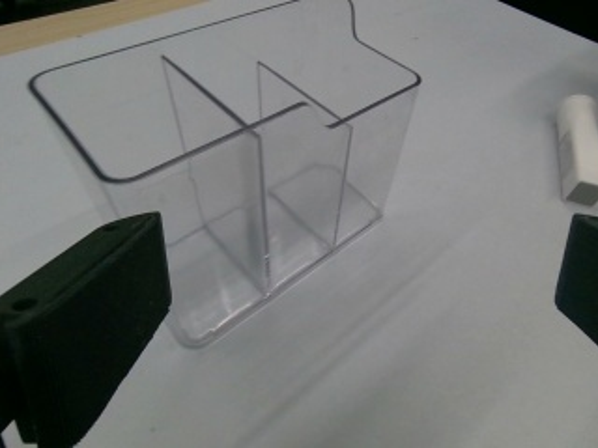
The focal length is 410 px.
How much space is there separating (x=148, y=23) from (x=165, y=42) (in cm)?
25.6

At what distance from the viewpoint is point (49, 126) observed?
0.891ft

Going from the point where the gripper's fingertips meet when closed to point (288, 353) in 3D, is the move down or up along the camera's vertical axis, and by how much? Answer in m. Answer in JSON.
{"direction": "down", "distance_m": 0.050}

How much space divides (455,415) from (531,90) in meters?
0.280

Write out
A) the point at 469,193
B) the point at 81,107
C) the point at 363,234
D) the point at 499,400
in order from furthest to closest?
1. the point at 469,193
2. the point at 363,234
3. the point at 499,400
4. the point at 81,107

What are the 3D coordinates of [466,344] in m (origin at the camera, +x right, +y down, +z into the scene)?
(0.078, 0.056, 0.181)

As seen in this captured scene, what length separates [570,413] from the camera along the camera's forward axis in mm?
162

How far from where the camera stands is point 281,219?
0.158 meters

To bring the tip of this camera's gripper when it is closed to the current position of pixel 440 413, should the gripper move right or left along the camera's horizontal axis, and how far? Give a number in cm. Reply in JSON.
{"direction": "right", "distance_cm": 3.8}

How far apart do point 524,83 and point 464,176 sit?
146 millimetres

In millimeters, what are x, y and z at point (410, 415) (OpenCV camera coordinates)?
(46, 79, 162)

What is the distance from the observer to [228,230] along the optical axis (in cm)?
14.1

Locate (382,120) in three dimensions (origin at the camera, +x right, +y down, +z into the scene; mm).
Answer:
(33, -42, 160)

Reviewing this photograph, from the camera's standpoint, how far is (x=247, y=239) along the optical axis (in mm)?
151

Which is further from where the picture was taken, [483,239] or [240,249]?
[483,239]

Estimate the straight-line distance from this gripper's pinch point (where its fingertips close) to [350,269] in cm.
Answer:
9.6

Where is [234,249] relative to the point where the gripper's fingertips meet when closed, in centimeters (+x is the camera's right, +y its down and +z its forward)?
(-4.3, 0.2, 3.8)

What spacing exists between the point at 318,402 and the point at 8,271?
0.159m

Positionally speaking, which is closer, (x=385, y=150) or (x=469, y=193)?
(x=385, y=150)

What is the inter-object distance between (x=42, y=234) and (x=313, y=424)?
6.53 inches

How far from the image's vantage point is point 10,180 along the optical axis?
24.1cm

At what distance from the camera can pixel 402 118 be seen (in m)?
0.171

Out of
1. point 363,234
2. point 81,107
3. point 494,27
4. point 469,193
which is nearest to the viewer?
point 81,107

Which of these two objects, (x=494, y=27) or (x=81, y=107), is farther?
(x=494, y=27)

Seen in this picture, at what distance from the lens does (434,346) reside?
181mm

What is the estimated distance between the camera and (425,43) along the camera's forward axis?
0.362 meters

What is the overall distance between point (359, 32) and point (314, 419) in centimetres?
33.3
